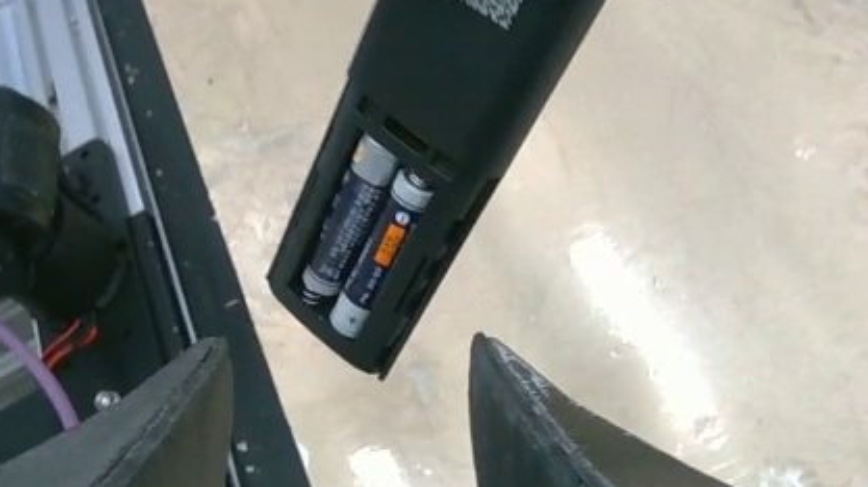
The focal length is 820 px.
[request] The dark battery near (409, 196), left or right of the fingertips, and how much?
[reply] 1.3 centimetres to the right
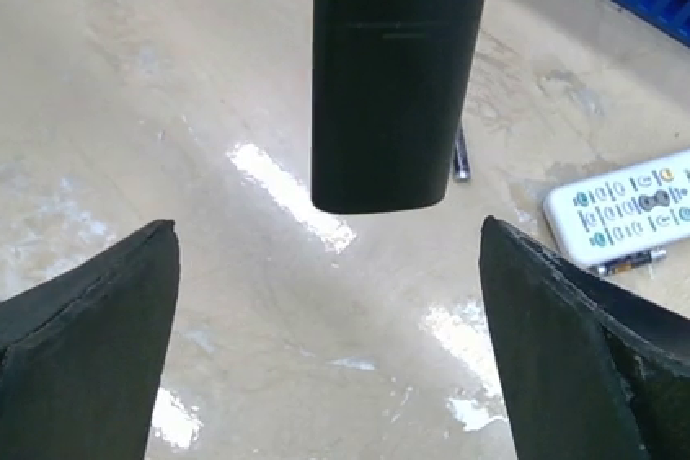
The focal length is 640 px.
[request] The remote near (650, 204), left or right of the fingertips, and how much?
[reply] 18.4 centimetres to the right
